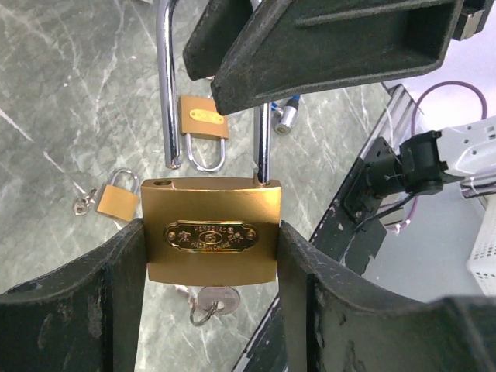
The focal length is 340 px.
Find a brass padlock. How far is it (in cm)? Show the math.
Pixel: (211, 215)
Edges: (142, 205), (281, 192)
Span in the image = √((281 − 142)² + (205 − 192)²) = 140 px
Physical span ≈ 5.4 cm
Depth = focal length × physical span / span in the image = 340 × 5.4 / 140 = 13.1 cm
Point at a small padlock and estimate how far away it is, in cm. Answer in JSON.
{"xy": [118, 201], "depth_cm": 35.2}
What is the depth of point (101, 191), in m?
0.36
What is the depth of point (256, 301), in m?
0.43
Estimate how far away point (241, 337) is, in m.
0.41
